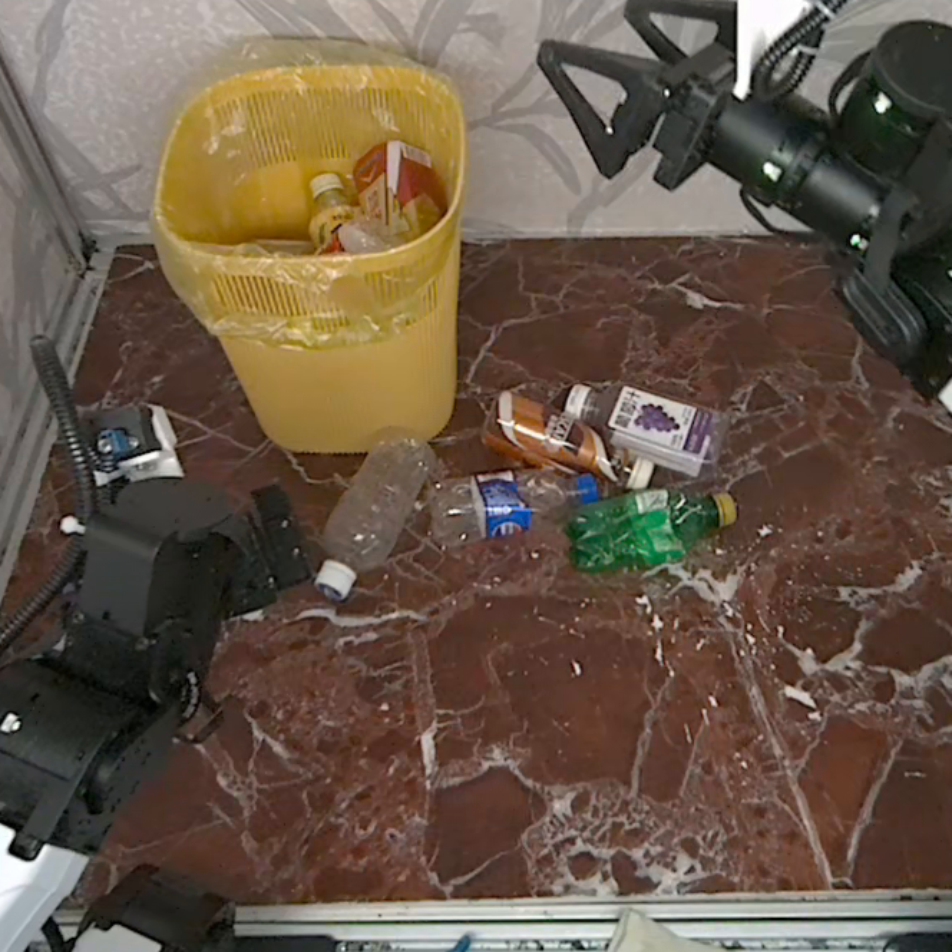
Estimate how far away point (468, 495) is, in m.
0.986
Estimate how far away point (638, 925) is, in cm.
77.5
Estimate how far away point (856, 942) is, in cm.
78.8
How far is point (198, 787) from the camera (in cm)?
84.9
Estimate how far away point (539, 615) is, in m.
0.944
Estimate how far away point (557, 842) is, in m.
0.822
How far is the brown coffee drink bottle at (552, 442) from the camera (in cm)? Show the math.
Opposite edges: (495, 421), (610, 462)
Actual size ~ 11.5 cm
Apparent size = sqrt((610 - 495)**2 + (462 - 421)**2) = 122 px
Focal length ~ 1060 px
Depth = focal length * actual size / apparent size = 1060 * 11.5 / 122 = 99.9 cm
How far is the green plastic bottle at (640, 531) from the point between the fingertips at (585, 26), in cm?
51.0
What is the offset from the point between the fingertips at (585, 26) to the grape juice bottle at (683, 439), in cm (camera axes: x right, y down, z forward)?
11.3, 27.7, 40.9
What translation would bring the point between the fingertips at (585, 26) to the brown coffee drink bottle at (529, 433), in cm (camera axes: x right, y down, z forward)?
-3.4, 27.0, 39.4
